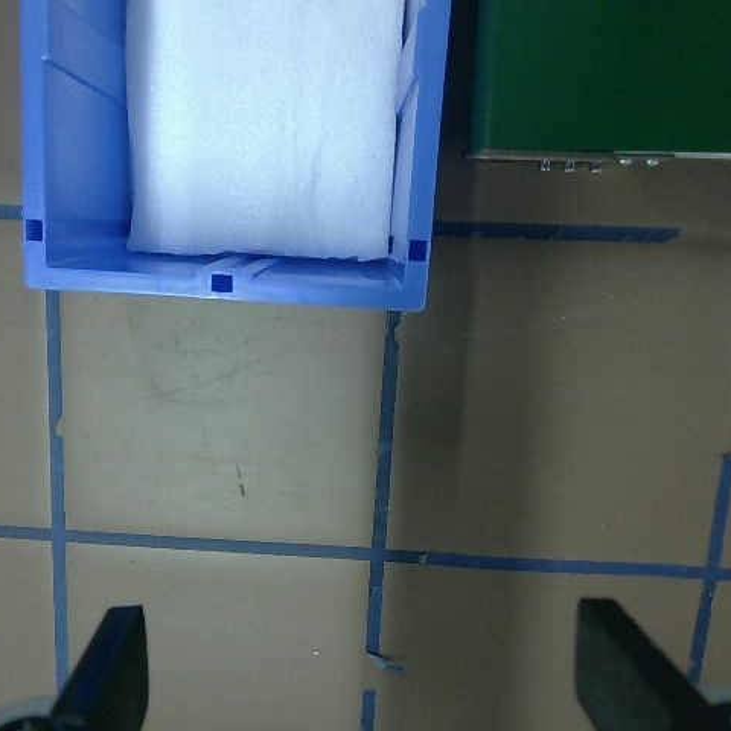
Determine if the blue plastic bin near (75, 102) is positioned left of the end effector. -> yep
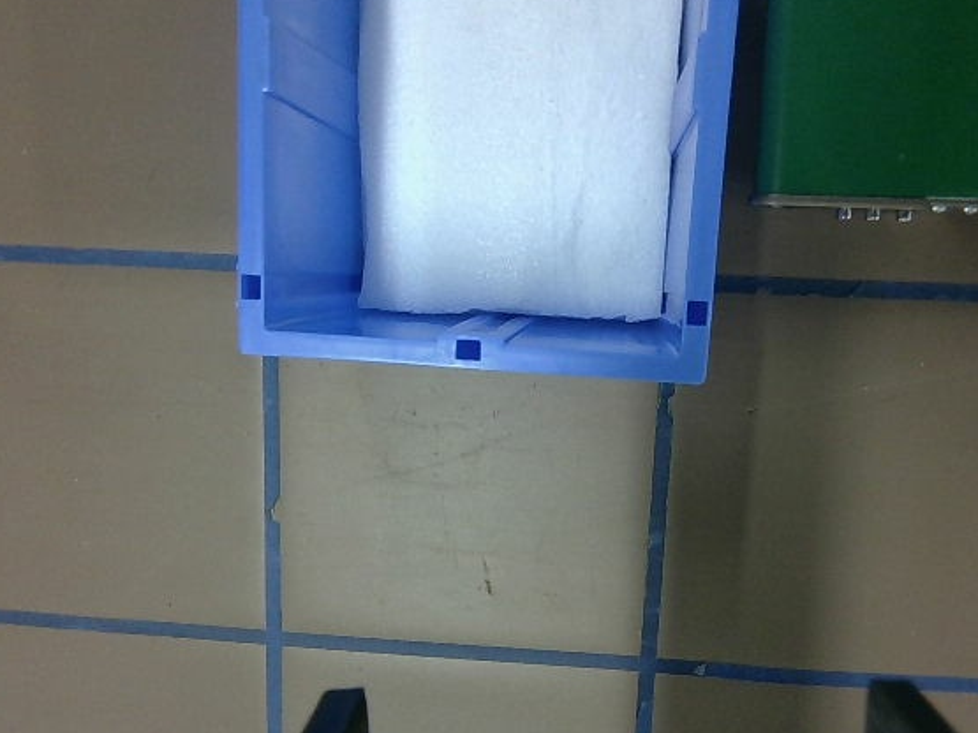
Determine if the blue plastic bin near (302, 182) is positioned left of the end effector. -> yep
